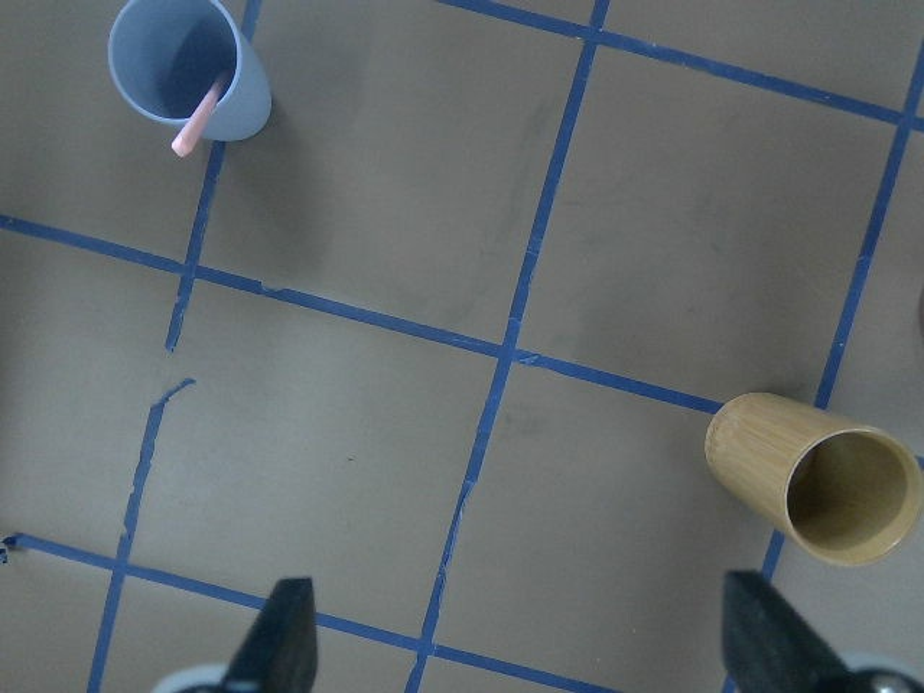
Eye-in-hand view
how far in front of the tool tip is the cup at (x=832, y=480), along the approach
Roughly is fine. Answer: Approximately 0.30 meters.
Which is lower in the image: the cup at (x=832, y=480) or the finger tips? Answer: The finger tips.
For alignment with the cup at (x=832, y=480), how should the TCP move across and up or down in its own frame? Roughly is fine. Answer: 0.24 meters right, 0.07 meters down.
